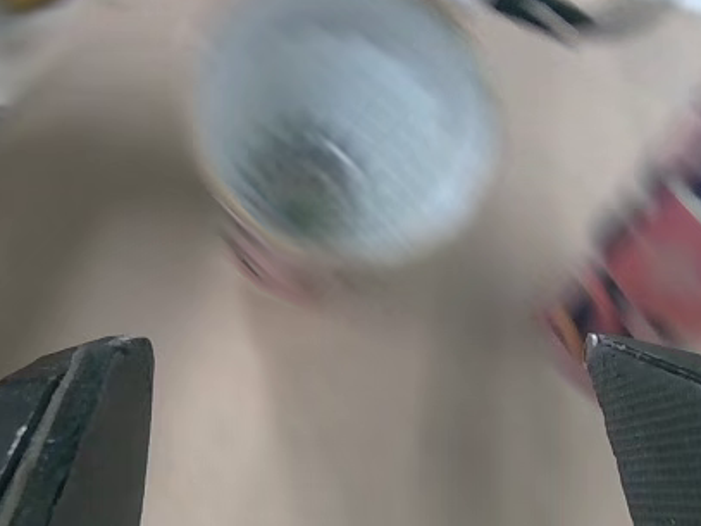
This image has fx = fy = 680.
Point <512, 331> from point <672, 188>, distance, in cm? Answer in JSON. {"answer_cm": 8.2}
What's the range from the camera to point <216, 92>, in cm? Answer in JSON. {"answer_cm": 20.1}
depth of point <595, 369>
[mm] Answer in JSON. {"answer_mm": 105}
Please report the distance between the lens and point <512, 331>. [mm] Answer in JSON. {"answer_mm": 276}
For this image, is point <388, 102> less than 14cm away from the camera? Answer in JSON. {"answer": false}
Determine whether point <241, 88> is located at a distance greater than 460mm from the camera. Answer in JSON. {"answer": false}
